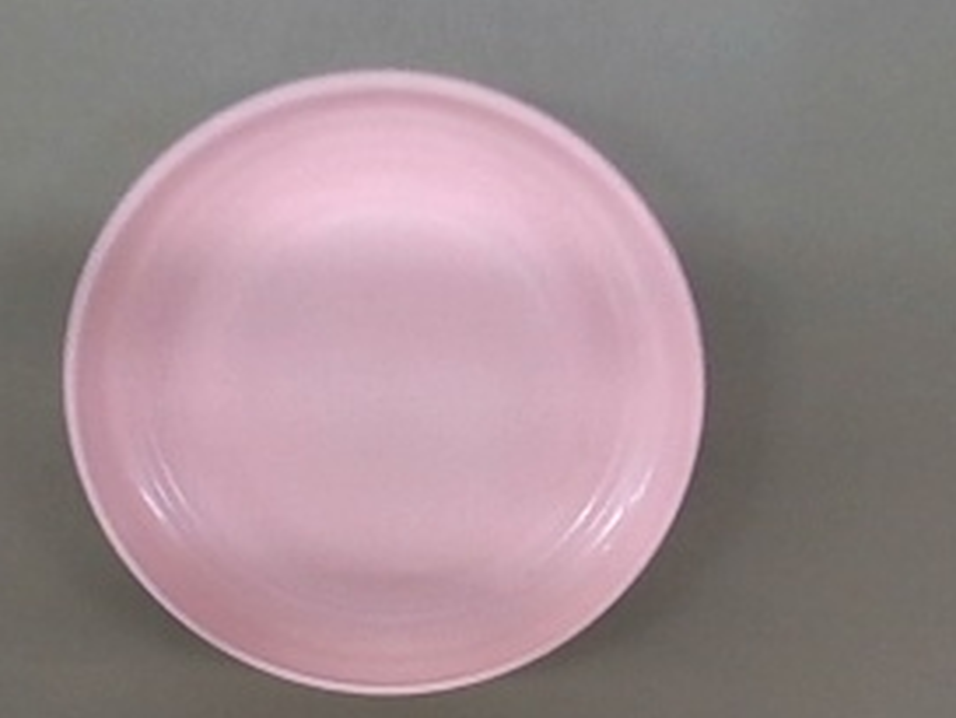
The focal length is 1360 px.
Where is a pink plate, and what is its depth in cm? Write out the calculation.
Pixel: (390, 369)
Opposite edges: (68, 383), (702, 383)
Size in pixels = 702 - 68 = 634 px
True size ≈ 19.7 cm
Distance from the camera = focal length × true size / size in pixels = 1360 × 19.7 / 634 = 42.3 cm
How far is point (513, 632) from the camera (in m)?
0.455
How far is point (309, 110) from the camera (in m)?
0.403
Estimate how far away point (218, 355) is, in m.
0.438
